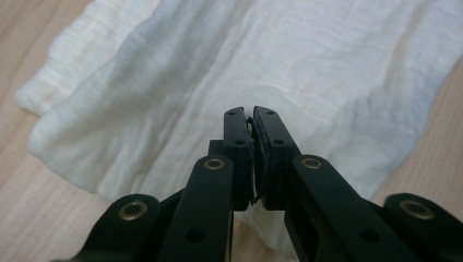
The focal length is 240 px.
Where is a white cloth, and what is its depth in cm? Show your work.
Position in the image: (343, 62)
Endpoints: (18, 99), (432, 99)
Size in the image = 432 - 18 = 414 px
Real size: about 21.0 cm
Distance = focal length * real size / size in the image = 240 * 21.0 / 414 = 12.2 cm
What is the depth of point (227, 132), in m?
0.088
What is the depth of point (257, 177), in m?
0.091
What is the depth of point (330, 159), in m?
0.114
